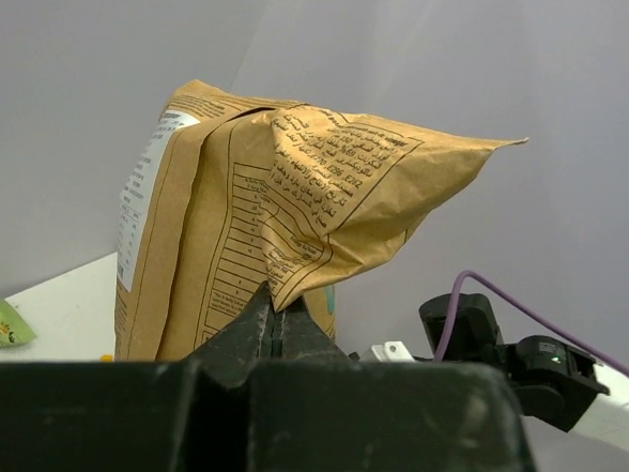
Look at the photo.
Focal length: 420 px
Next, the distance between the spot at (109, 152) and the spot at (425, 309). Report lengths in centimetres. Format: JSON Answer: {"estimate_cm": 49.1}
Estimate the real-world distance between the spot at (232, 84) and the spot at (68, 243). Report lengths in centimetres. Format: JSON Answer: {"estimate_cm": 39.6}
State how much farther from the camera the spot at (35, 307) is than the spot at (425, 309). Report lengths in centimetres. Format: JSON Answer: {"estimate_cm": 14.4}
